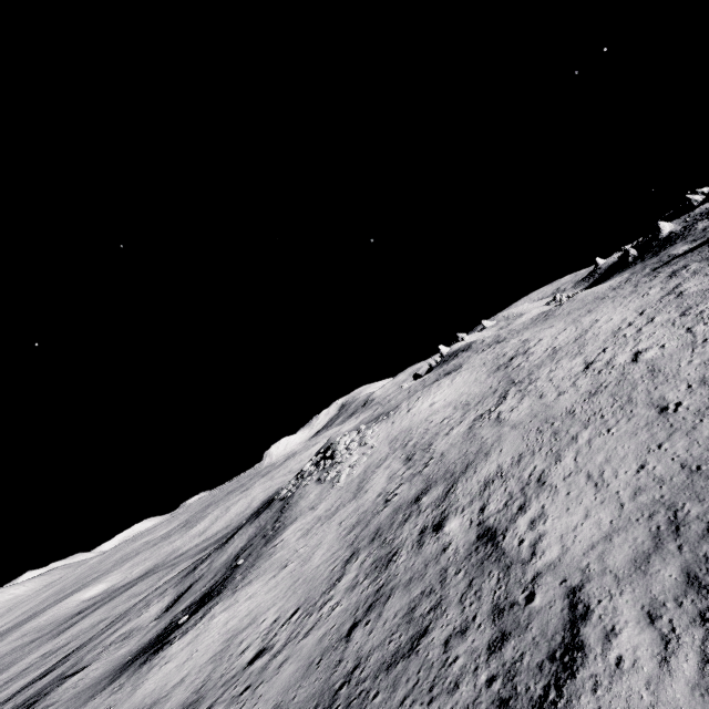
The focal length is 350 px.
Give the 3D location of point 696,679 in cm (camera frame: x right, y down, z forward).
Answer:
(669, 636, 694)

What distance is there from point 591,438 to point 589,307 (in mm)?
30001

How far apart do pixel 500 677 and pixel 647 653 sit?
348 centimetres

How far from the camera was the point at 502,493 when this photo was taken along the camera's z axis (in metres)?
17.0

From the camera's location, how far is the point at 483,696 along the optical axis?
891 centimetres

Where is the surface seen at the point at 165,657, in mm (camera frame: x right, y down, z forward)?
(-11039, 17708, 20719)

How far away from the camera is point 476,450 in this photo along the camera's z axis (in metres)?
22.8

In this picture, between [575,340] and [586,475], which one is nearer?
[586,475]

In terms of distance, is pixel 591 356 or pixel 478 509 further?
pixel 591 356

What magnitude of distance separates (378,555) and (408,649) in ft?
21.7

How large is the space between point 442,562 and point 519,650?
554cm

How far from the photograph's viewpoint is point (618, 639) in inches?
330

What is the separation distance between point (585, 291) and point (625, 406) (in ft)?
139

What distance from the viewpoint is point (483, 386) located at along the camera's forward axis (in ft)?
111

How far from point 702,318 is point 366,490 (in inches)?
962

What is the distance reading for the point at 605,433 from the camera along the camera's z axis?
651 inches

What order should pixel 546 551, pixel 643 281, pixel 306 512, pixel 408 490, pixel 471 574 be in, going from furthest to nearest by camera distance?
pixel 643 281 → pixel 306 512 → pixel 408 490 → pixel 471 574 → pixel 546 551

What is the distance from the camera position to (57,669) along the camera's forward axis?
126 feet

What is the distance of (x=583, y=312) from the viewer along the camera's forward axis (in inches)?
1560

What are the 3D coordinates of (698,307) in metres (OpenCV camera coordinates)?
(21.98, -3.01, 22.66)

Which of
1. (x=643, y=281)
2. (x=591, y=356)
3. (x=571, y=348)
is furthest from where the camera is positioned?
(x=643, y=281)

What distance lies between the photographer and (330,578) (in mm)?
18984

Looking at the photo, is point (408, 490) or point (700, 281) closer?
point (408, 490)
